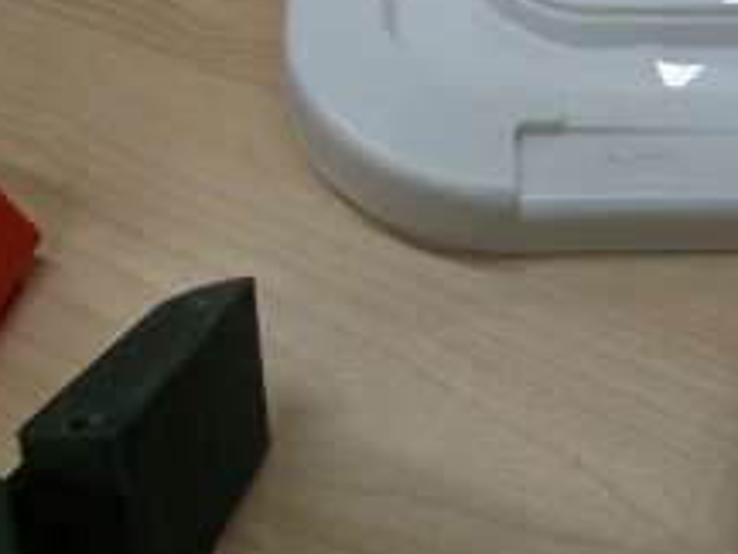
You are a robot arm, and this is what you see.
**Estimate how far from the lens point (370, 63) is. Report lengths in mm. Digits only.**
120

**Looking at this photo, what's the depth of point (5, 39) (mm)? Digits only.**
151

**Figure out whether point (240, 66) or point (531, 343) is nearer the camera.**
point (531, 343)

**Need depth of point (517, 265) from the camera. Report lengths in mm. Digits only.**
112

